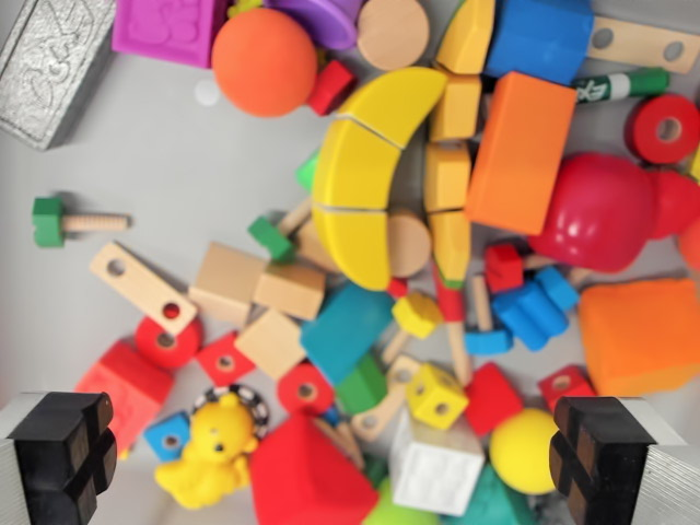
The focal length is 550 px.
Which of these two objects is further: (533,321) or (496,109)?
(533,321)

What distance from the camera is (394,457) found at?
439 millimetres

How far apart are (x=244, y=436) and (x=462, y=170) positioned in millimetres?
256

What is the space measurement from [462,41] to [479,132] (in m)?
0.07

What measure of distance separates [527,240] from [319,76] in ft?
0.56

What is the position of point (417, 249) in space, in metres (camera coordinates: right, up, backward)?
(0.039, 0.009, -0.363)

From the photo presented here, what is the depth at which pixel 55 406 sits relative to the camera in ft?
0.33

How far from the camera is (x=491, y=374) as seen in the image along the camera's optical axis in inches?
16.86

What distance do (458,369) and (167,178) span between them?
0.831 feet

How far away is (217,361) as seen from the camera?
42.6 centimetres

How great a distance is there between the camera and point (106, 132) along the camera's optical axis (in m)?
0.37

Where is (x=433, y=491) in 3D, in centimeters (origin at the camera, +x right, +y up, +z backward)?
(5.6, -16.9, -41.1)

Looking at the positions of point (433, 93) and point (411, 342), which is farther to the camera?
point (411, 342)

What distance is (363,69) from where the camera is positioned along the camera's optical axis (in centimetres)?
36.5

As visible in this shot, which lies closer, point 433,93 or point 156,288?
point 433,93

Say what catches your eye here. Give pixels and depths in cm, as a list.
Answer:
- bin floor (131, 164): 38.2 cm
- sliced wooden banana (366, 164): 32.2 cm
- orange ball (263, 61): 30.2 cm
- yellow duck (212, 455): 41.6 cm

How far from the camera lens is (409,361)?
42.8 cm

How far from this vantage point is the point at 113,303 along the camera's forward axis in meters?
0.42
